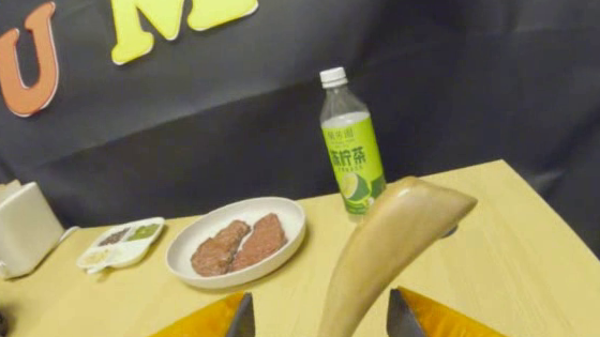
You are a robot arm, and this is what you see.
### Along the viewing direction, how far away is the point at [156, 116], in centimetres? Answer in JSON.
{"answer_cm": 66.2}

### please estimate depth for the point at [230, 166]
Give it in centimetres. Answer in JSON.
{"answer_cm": 68.1}

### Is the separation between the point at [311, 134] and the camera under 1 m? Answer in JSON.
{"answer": true}

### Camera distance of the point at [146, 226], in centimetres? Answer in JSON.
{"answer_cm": 59.3}

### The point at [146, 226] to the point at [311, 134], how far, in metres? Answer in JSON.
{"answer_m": 0.372}

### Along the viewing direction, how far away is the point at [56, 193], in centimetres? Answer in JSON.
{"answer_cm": 74.5}

